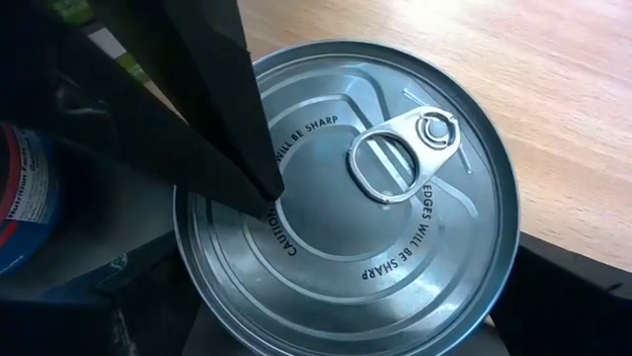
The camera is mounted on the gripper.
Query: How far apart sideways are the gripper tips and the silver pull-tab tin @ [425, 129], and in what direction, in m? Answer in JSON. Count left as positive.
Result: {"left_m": -0.018}
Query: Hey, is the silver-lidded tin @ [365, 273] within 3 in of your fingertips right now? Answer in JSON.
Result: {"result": true}
